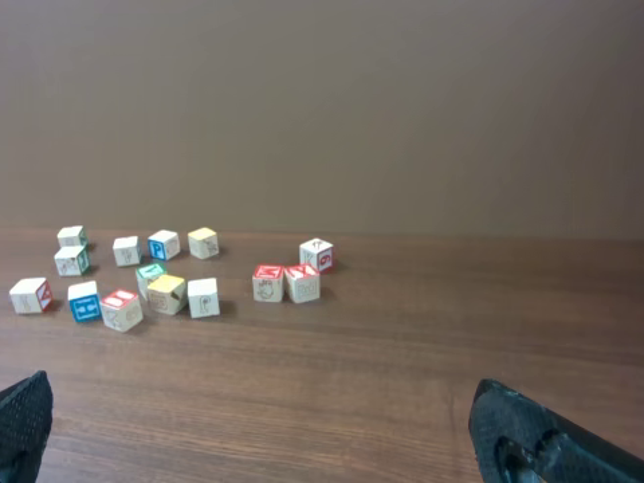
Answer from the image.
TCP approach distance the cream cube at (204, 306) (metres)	0.314
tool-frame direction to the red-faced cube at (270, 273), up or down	down
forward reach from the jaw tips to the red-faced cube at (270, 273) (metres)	0.347
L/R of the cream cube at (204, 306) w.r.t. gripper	left
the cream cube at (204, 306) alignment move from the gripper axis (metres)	left: 0.062, then down: 0.181
